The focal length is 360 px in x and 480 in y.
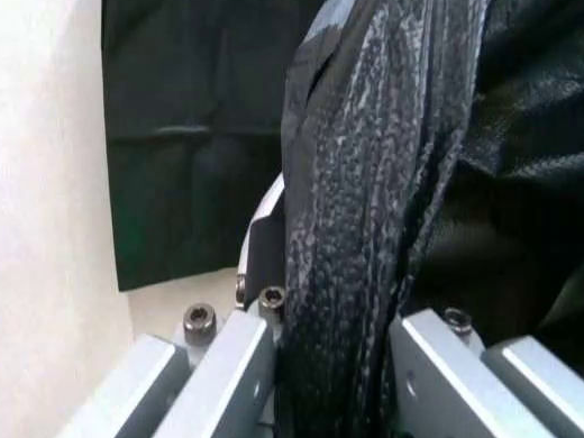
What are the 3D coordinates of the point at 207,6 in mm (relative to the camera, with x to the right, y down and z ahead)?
(-73, -137, 307)

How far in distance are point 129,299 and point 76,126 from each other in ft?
0.497

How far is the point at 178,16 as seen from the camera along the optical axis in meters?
0.298

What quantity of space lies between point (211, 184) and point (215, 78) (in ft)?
0.259

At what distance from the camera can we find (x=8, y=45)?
29.7 centimetres

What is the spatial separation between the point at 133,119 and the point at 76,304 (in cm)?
17.9

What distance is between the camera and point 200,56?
31.8 centimetres

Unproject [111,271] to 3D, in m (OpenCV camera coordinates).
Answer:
(-0.196, 0.042, 0.384)

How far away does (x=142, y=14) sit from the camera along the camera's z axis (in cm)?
28.5

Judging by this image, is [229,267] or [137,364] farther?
[229,267]

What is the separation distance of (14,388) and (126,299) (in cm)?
14.2

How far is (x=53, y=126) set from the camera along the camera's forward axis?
1.071 ft

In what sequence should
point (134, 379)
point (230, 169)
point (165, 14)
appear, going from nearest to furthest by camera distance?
point (134, 379)
point (165, 14)
point (230, 169)

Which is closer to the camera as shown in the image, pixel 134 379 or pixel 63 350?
pixel 134 379

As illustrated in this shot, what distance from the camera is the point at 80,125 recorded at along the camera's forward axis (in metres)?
0.334

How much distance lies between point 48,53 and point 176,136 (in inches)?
4.91

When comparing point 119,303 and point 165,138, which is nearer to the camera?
point 165,138

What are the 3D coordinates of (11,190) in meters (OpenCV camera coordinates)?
(-0.268, -0.020, 0.329)

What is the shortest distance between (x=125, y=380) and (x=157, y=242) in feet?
1.003

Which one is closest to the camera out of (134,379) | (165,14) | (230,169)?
(134,379)

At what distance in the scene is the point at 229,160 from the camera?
0.362 m

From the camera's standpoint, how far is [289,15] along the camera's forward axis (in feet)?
1.115

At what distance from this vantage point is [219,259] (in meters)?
0.396
